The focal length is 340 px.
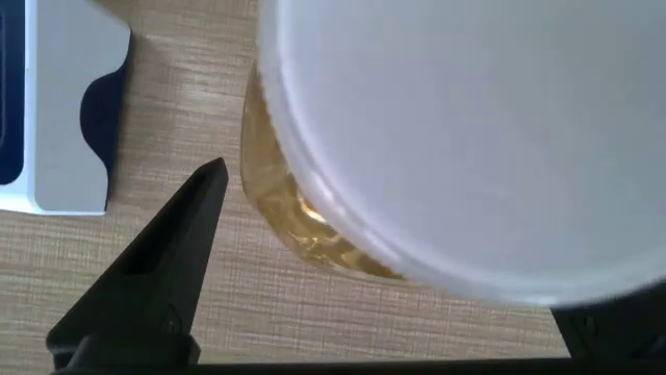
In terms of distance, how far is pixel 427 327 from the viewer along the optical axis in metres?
0.187

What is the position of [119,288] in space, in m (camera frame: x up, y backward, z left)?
(-0.022, -0.073, 0.046)

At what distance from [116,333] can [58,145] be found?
4.98 inches

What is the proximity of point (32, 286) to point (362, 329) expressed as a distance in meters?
0.181

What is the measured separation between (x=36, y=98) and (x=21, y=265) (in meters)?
0.103

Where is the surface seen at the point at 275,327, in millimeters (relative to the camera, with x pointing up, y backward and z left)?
(-78, -185, 31)

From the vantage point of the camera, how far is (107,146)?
17.8cm

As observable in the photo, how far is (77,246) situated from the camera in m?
0.184

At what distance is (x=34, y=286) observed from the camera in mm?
183

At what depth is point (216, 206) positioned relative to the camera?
112mm

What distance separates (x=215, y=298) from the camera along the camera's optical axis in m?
0.185

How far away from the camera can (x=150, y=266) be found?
79mm

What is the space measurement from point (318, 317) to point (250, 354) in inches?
1.68

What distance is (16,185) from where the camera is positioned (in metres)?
0.138

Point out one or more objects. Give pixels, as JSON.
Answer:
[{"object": "white cap", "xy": [458, 135]}]
